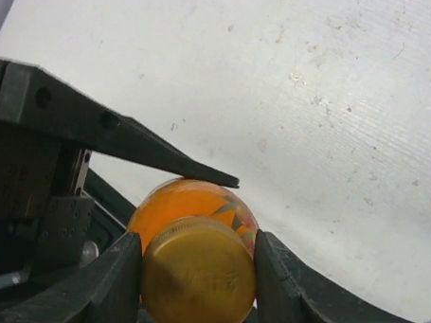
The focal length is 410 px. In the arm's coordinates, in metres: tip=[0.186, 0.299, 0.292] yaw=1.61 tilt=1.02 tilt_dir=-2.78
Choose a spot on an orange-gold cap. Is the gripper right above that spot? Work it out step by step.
Orange-gold cap: at (197, 291)
Where the gripper would land: (197, 236)
Gap right in the picture ≈ 0.009 m
Gap up in the picture ≈ -0.016 m
Picture right, in the arm's axes = (cos(yaw), sin(yaw)) = (cos(1.61), sin(1.61)) = (-0.039, 0.999)
Picture up, in the arm's axes = (-sin(yaw), cos(yaw)) = (-0.999, -0.039)
Move = gap right · picture right + gap up · picture up = 0.009 · (-0.039, 0.999) + (-0.016) · (-0.999, -0.039) = (0.016, 0.010) m
New position = tip + move = (0.186, 0.299) + (0.016, 0.010) = (0.202, 0.309) m
Distance to move = √(0.016² + 0.010²) = 0.019 m
Lined up (within 0.02 m)? 0.019 < 0.02, so yes
